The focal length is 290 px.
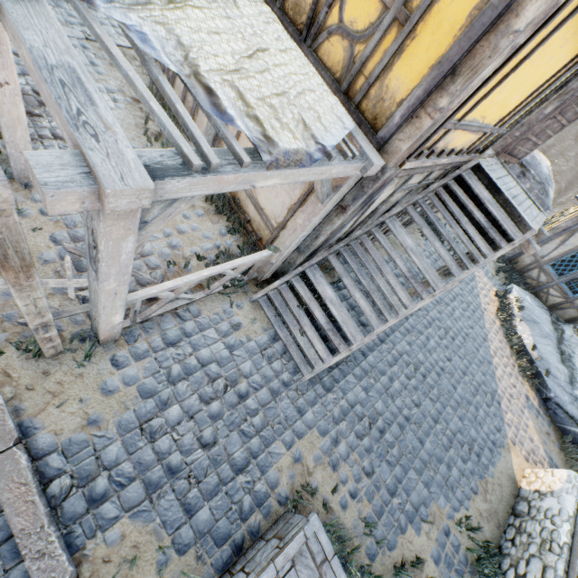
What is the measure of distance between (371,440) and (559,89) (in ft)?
22.1

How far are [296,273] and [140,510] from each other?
3.92 m

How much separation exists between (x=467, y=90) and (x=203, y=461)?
523 centimetres

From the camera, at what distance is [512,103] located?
4145 mm

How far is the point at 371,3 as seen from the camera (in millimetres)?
3117

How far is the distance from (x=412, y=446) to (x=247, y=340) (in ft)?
12.7

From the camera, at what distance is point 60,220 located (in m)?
4.27

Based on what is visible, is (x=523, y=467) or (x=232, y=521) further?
(x=523, y=467)

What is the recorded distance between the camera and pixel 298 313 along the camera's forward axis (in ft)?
17.2

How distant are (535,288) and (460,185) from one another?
925cm

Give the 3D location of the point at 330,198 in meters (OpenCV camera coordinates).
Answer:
(0.54, -1.20, 3.82)

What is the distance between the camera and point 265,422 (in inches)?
174

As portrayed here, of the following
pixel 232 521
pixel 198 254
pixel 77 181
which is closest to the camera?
pixel 77 181

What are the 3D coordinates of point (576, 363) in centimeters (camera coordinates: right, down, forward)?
(958, 248, 962)

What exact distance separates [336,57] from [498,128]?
3243mm

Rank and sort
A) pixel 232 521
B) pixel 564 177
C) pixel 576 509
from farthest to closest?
pixel 564 177, pixel 576 509, pixel 232 521

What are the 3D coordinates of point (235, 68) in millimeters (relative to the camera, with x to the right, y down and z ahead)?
(-474, -1947, 2549)

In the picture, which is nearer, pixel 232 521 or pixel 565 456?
pixel 232 521

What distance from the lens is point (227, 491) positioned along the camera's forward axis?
3.77 m

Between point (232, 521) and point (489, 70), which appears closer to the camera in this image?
point (489, 70)

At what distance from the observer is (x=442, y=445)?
5996 mm

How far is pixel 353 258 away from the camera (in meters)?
5.45

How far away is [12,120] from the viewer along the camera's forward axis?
11.5ft
